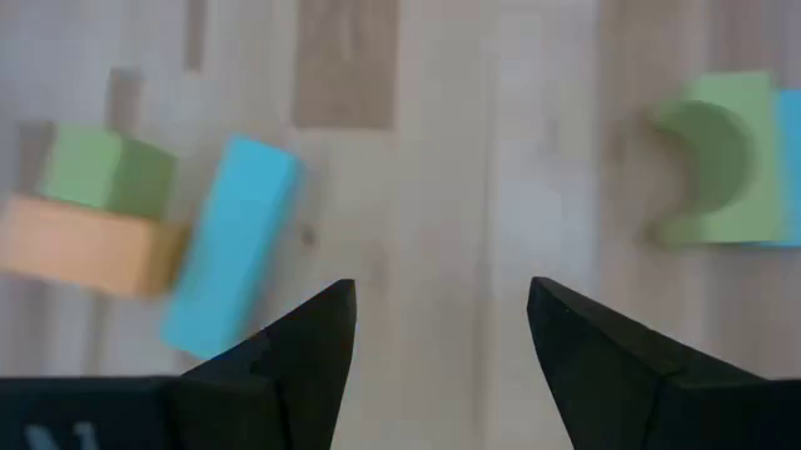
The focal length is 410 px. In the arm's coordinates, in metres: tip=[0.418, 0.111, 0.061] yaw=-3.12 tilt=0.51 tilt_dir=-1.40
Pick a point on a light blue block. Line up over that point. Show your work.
Light blue block: at (248, 204)
Where the gripper would land: (442, 294)
Error right in the picture ≈ -0.078 m
Error up in the picture ≈ 0.035 m
Picture right, in the arm's axes = (cos(yaw), sin(yaw)) = (cos(-3.12), sin(-3.12)) = (-1.000, -0.022)
Picture up, in the arm's axes = (-sin(yaw), cos(yaw)) = (0.022, -1.000)
Move = error right · picture right + error up · picture up = -0.078 · (-1.000, -0.022) + 0.035 · (0.022, -1.000) = (0.079, -0.033) m
New position = tip + move = (0.418, 0.111) + (0.079, -0.033) = (0.497, 0.078) m
Distance to move = √(0.079² + (-0.033)²) = 0.086 m
Lined up before moving (within 0.02 m)? 0.086 ≥ 0.02, so no
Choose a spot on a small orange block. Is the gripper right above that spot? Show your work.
Small orange block: at (102, 250)
Where the gripper would land: (442, 294)
Error right in the picture ≈ -0.129 m
Error up in the picture ≈ 0.015 m
Picture right, in the arm's axes = (cos(yaw), sin(yaw)) = (cos(-3.12), sin(-3.12)) = (-1.000, -0.022)
Picture up, in the arm's axes = (-sin(yaw), cos(yaw)) = (0.022, -1.000)
Move = error right · picture right + error up · picture up = -0.129 · (-1.000, -0.022) + 0.015 · (0.022, -1.000) = (0.129, -0.012) m
New position = tip + move = (0.418, 0.111) + (0.129, -0.012) = (0.547, 0.099) m
Distance to move = √(0.129² + (-0.012)²) = 0.130 m
Lined up (within 0.02 m)? 0.130 ≥ 0.02, so no
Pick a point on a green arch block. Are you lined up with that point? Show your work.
Green arch block: at (721, 116)
Where the gripper would land: (442, 294)
Error right in the picture ≈ 0.099 m
Error up in the picture ≈ 0.063 m
Picture right, in the arm's axes = (cos(yaw), sin(yaw)) = (cos(-3.12), sin(-3.12)) = (-1.000, -0.022)
Picture up, in the arm's axes = (-sin(yaw), cos(yaw)) = (0.022, -1.000)
Move = error right · picture right + error up · picture up = 0.099 · (-1.000, -0.022) + 0.063 · (0.022, -1.000) = (-0.098, -0.065) m
New position = tip + move = (0.418, 0.111) + (-0.098, -0.065) = (0.320, 0.046) m
Distance to move = √((-0.098)² + (-0.065)²) = 0.118 m
Lined up (within 0.02 m)? 0.118 ≥ 0.02, so no
